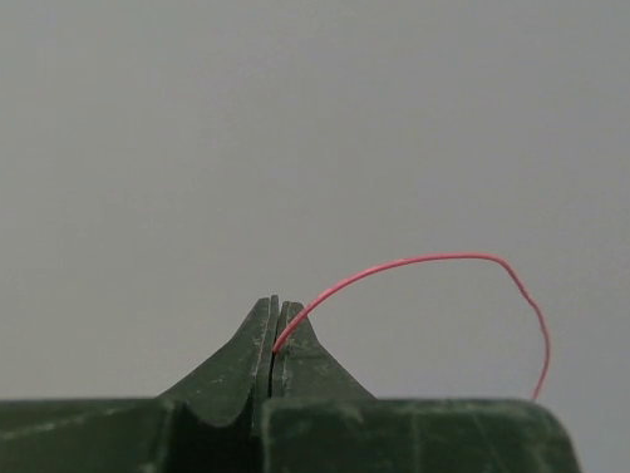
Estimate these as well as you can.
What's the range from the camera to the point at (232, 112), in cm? 32.0 centimeters
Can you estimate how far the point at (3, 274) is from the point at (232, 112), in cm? 21.0 centimeters
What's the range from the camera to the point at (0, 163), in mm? 325 millimeters
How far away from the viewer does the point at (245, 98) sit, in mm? 318 millimeters
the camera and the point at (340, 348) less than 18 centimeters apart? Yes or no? no
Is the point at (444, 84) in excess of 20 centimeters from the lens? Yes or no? yes
